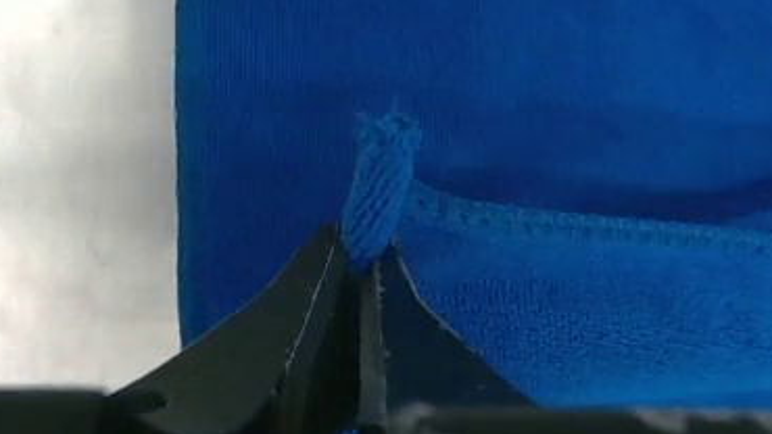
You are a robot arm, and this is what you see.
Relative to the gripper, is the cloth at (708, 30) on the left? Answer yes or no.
No
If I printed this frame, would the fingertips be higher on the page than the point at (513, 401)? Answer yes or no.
Yes
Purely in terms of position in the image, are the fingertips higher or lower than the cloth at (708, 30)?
Lower
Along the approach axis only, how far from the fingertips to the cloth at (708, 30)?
Around 0.071 meters
